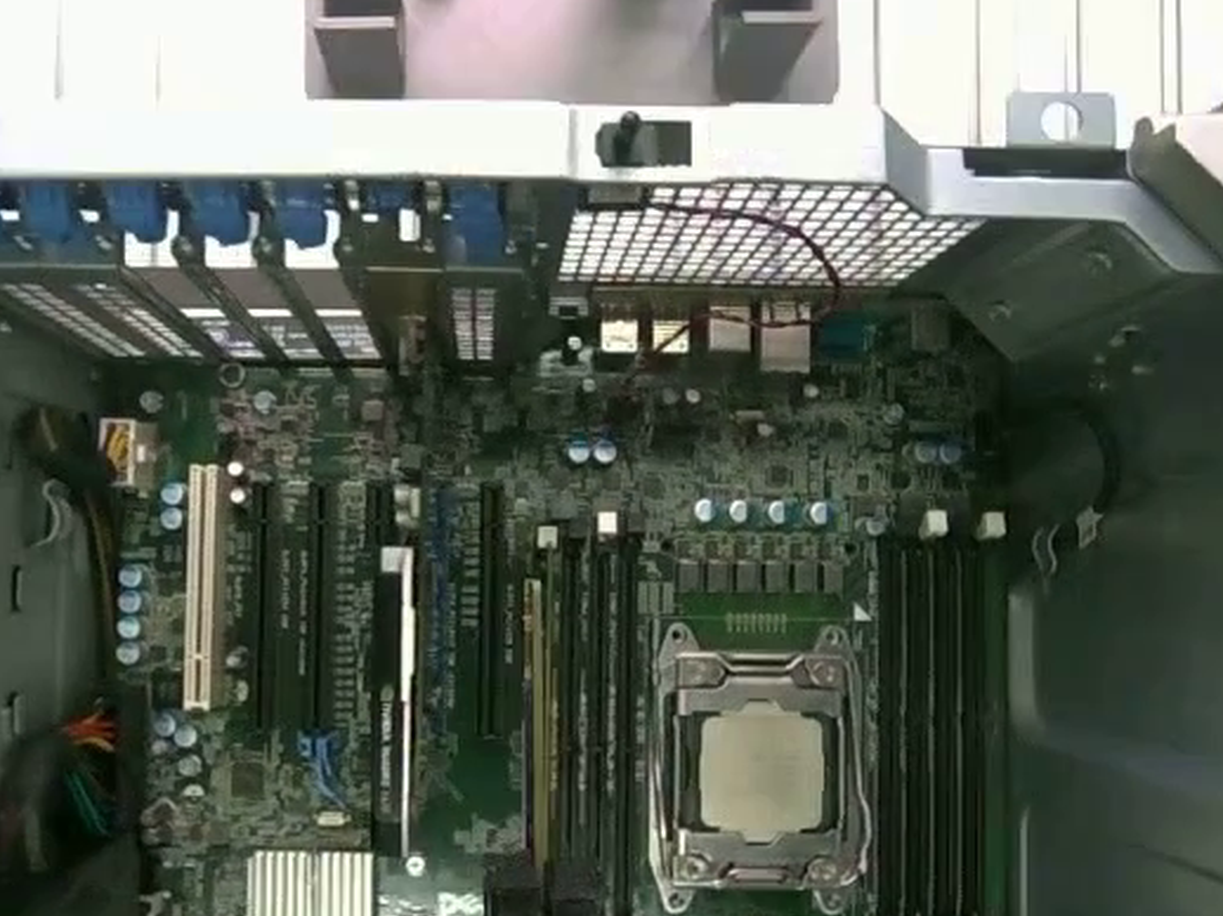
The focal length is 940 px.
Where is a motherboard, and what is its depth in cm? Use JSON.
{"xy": [643, 619], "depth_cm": 33.8}
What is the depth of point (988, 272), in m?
0.271
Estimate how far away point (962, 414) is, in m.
0.341
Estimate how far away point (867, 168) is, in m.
0.191
